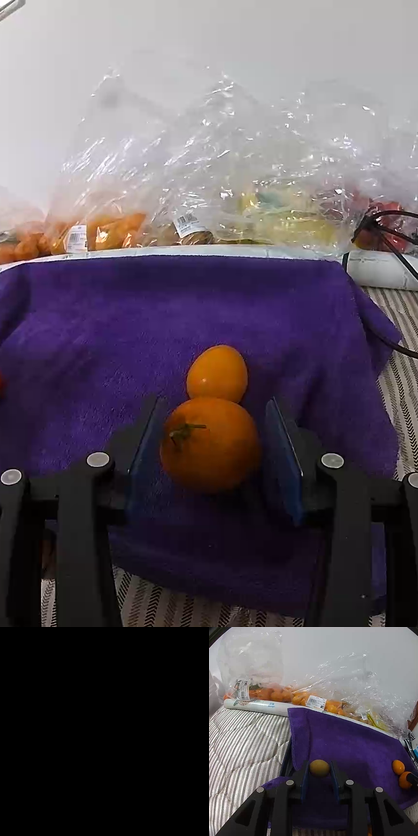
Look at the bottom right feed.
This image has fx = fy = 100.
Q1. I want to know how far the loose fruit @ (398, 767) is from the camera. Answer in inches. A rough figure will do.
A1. 6 inches

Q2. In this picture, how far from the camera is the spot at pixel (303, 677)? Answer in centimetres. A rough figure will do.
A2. 29 centimetres

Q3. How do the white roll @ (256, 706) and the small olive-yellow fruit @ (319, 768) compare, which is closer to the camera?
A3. the small olive-yellow fruit

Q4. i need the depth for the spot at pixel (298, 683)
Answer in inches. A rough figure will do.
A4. 12 inches

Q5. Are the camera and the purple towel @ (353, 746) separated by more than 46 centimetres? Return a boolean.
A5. false

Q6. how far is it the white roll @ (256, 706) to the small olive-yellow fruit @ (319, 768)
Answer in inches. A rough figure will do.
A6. 8 inches

